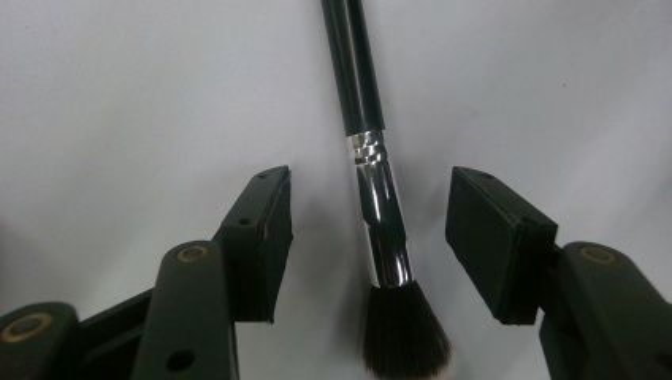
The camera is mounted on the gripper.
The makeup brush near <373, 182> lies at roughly 10.1 centimetres from the camera.
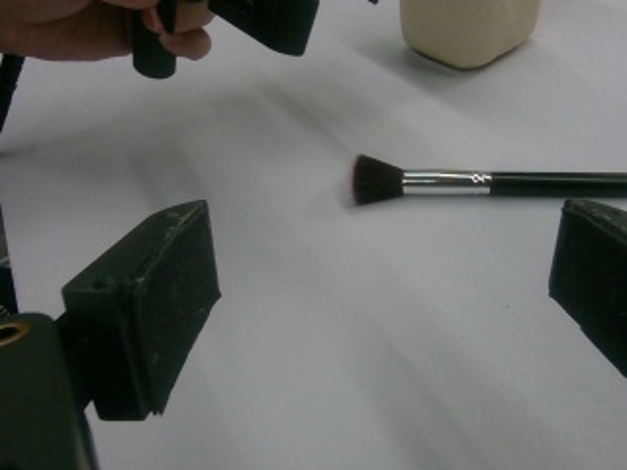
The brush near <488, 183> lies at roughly 21.3 centimetres from the camera.
